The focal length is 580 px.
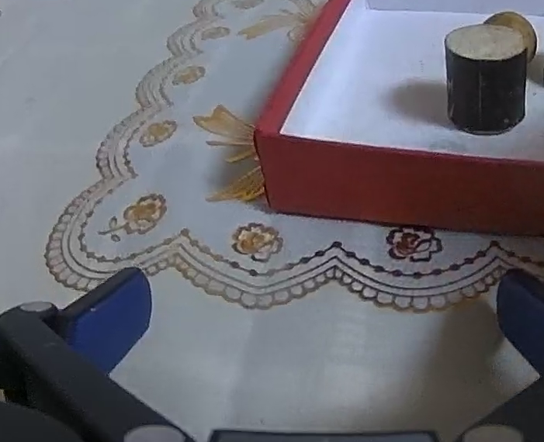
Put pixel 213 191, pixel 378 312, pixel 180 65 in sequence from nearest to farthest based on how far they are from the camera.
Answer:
pixel 378 312, pixel 213 191, pixel 180 65

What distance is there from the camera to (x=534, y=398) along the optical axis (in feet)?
0.222

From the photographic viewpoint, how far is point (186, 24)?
0.345m

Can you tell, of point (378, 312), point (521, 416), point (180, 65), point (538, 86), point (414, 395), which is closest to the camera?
point (521, 416)

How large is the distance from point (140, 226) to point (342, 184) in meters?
0.075

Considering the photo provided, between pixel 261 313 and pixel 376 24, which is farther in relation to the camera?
pixel 376 24

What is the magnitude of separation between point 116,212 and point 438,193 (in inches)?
4.66

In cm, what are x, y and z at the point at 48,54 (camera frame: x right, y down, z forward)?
(-14.6, -10.2, 34.3)

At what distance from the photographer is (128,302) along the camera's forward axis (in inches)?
5.19

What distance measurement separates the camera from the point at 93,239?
0.680ft

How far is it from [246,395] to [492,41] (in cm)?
15.9

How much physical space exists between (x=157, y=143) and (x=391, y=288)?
0.410ft

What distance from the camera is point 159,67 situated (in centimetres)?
30.2

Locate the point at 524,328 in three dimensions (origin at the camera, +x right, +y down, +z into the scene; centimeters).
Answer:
(5.4, 2.5, 11.6)

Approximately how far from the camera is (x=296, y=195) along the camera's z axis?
19.6cm

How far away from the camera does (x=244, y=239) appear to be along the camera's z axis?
0.197 metres

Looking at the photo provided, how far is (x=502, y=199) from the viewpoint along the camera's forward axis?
169 mm

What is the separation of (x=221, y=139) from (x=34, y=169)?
88mm

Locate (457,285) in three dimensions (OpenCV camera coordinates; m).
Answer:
(0.056, 0.021, 0.170)

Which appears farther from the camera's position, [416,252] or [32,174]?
[32,174]

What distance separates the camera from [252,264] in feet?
0.615

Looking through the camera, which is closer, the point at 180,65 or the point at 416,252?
the point at 416,252

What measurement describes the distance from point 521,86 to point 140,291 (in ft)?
0.529
